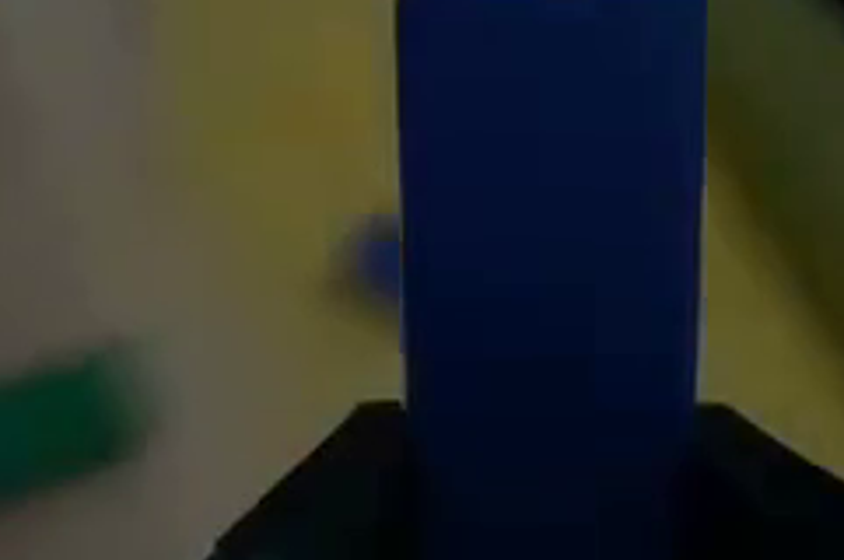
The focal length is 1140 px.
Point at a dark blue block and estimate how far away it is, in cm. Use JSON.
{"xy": [548, 68], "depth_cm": 8.8}
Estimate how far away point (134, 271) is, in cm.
30.1
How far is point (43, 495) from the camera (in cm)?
26.7
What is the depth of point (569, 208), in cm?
9.0
